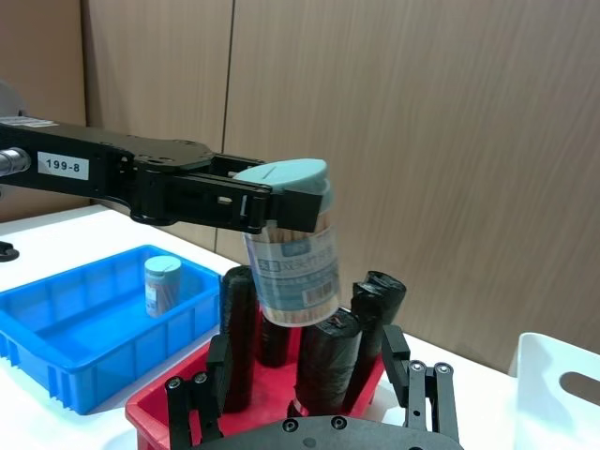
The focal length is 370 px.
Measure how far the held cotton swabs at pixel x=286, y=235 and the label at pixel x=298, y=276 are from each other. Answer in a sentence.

The distance of the held cotton swabs at pixel x=286, y=235 from the label at pixel x=298, y=276 is about 0.023 metres.

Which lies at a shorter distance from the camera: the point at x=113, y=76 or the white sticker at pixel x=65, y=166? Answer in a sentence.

Between the point at x=113, y=76 and the white sticker at pixel x=65, y=166, the one closer to the camera is the white sticker at pixel x=65, y=166.

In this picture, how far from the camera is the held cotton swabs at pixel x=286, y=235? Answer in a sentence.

The camera sees the held cotton swabs at pixel x=286, y=235 at a depth of 0.175 metres.

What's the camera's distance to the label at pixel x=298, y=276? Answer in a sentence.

In camera coordinates, the label at pixel x=298, y=276 has a depth of 0.184 metres.

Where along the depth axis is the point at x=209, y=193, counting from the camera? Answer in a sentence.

From the lens, the point at x=209, y=193 is about 0.147 metres away.

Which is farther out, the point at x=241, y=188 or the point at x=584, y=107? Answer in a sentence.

Of the point at x=241, y=188 and the point at x=584, y=107, the one farther from the camera is the point at x=584, y=107.

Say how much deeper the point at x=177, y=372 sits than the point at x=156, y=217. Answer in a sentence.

Taking the point at x=156, y=217 as the reference, the point at x=177, y=372 is farther away by 0.209 metres.

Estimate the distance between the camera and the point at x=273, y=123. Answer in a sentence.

The point at x=273, y=123 is at a depth of 0.637 metres.

